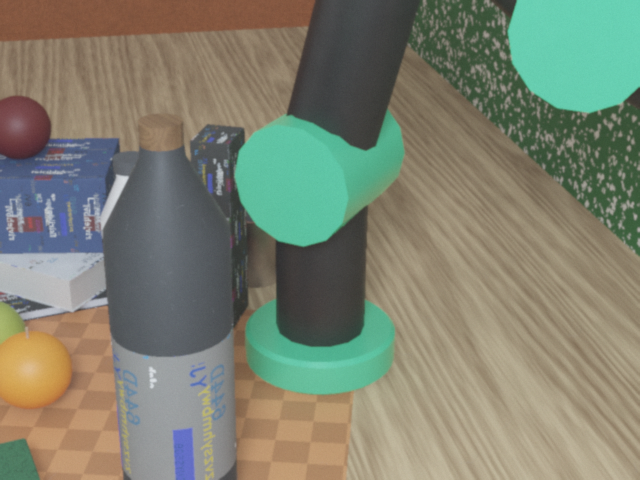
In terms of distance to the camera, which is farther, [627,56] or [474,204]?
[474,204]

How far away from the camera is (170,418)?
0.777m

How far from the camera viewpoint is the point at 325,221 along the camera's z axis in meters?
0.917

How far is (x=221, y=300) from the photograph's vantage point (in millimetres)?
762

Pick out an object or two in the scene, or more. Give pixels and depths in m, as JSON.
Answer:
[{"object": "ball", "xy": [23, 127], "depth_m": 1.115}]

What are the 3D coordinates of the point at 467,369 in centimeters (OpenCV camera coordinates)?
(13.9, 12.2, 103.4)

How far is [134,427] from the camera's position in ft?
2.594

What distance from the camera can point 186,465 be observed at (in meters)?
0.796

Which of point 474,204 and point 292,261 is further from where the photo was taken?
point 474,204

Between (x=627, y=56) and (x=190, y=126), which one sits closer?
(x=627, y=56)

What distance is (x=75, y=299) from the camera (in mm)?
1107

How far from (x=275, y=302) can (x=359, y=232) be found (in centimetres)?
14.8

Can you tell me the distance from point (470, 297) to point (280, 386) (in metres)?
0.267

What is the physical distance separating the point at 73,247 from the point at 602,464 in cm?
57.1

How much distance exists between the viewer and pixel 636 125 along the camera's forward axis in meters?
1.233

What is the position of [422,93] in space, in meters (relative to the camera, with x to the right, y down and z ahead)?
(0.167, -0.239, 1.790)

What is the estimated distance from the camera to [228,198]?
3.405 ft

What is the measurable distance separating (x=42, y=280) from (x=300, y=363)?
302mm
